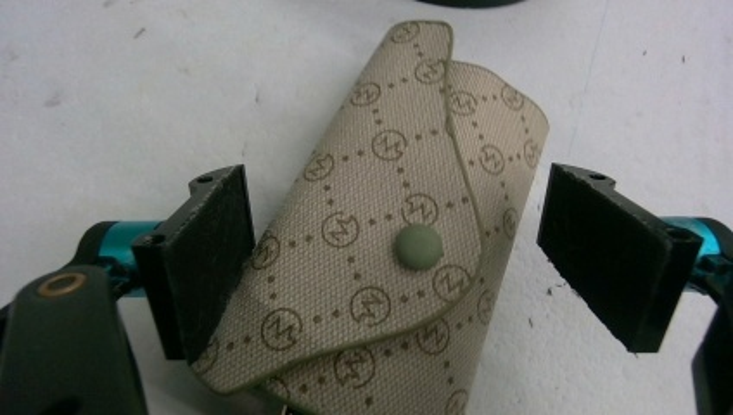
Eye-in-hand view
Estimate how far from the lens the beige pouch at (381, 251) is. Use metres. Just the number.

0.084

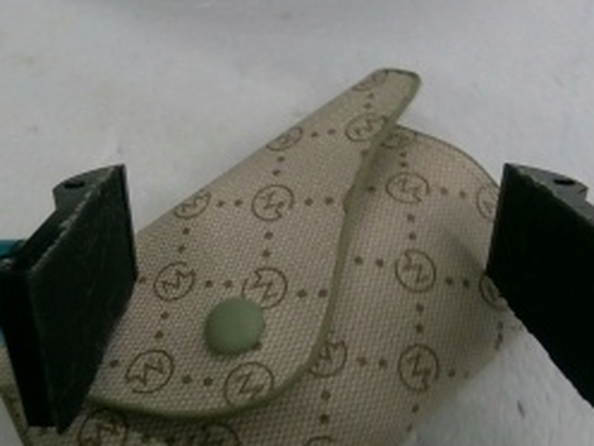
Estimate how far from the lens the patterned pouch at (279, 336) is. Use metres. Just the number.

0.094

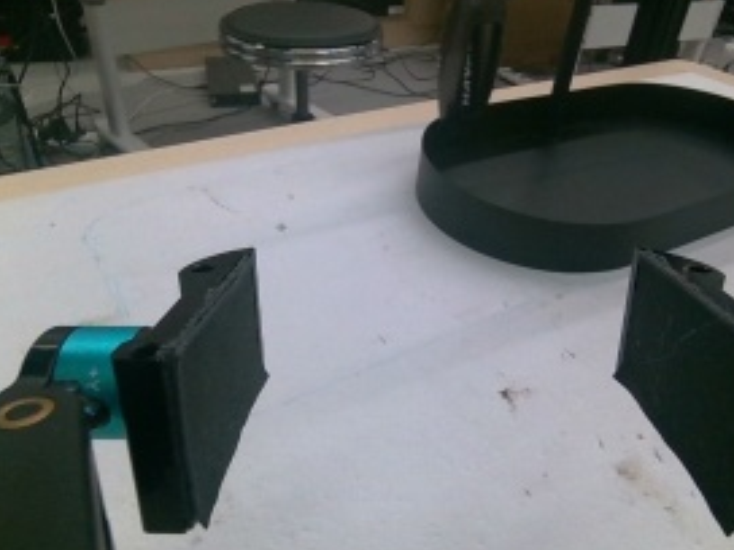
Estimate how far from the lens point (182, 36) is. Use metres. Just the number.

1.666

